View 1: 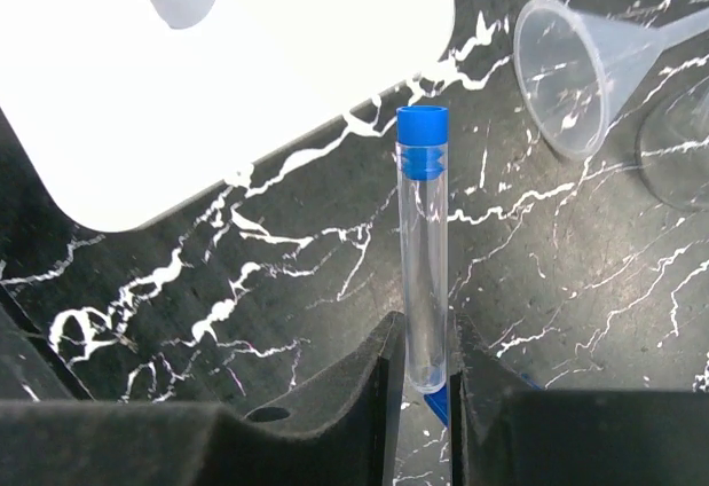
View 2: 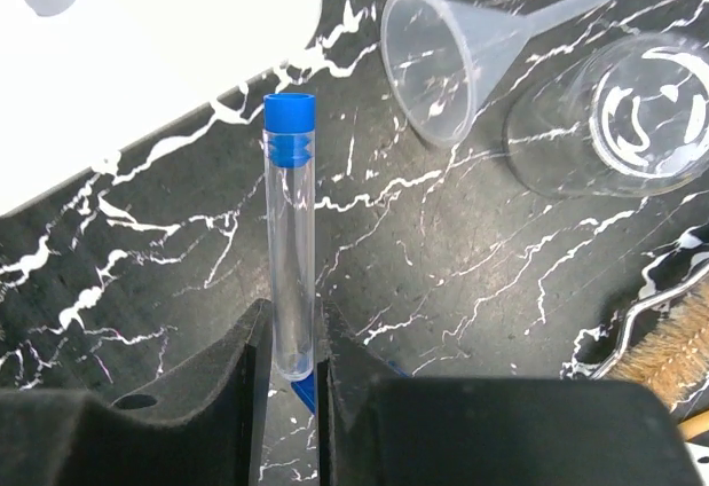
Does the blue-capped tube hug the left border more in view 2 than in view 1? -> yes
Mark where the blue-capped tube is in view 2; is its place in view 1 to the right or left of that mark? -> right
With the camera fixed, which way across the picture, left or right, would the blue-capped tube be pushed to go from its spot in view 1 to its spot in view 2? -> left
